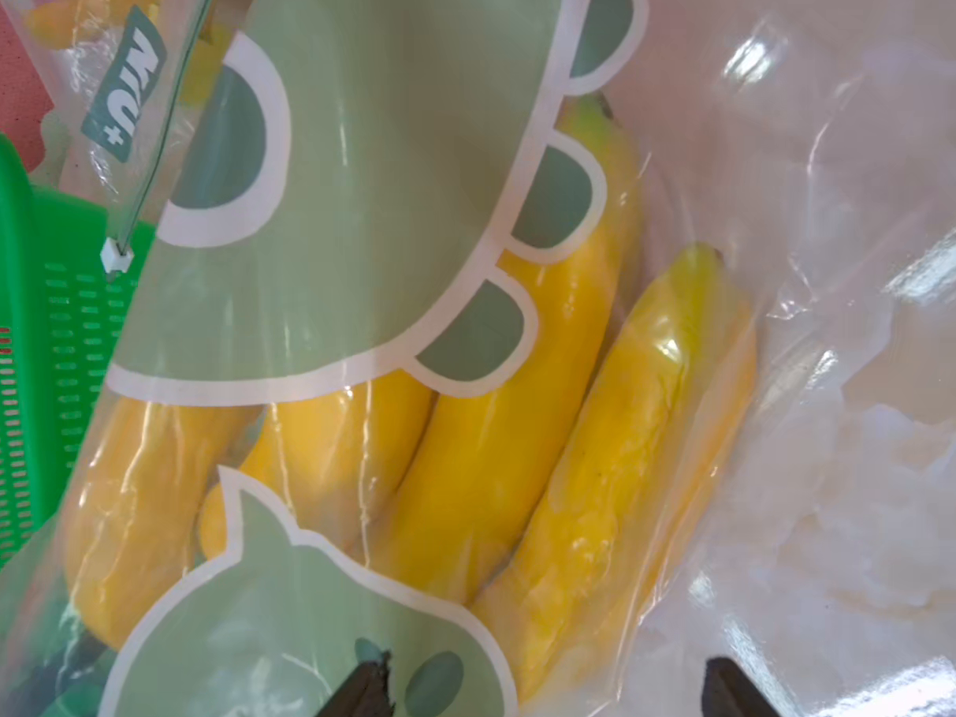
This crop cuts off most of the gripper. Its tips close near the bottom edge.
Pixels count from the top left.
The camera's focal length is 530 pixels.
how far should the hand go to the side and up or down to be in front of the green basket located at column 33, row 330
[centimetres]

left: 22.7, then up: 0.6

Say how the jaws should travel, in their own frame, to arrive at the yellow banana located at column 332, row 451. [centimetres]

left: 4.6, then up: 2.5, then forward: 3.7

